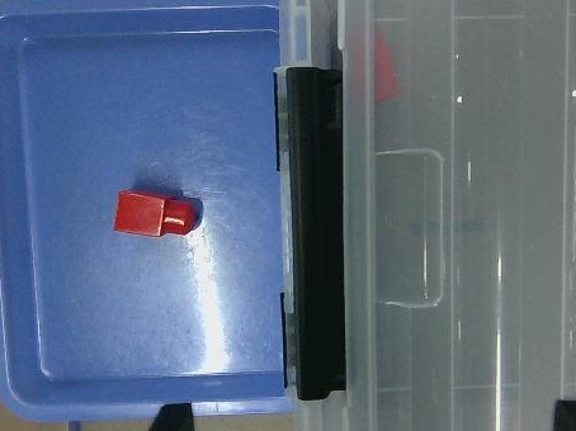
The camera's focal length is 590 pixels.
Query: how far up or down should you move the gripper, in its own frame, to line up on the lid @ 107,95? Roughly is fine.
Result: up: 11 centimetres
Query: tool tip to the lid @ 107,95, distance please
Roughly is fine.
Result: about 40 centimetres
